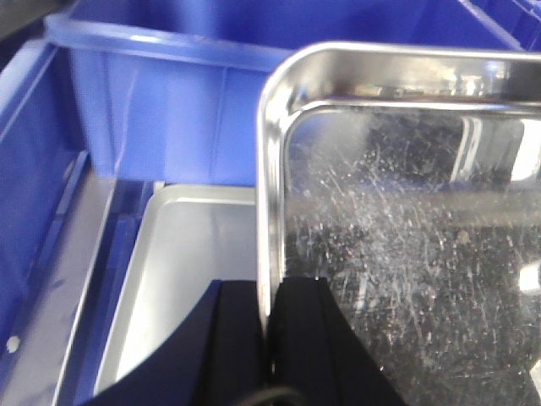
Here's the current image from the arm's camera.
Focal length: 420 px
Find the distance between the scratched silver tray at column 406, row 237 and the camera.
17 centimeters
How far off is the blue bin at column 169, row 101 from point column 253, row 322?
30 centimeters
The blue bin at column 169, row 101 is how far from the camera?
36 centimeters
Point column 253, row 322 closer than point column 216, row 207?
Yep
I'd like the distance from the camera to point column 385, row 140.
18 centimeters
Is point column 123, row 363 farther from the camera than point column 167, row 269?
Nope
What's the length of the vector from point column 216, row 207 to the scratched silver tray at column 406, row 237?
28 centimeters
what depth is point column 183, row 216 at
42 centimeters
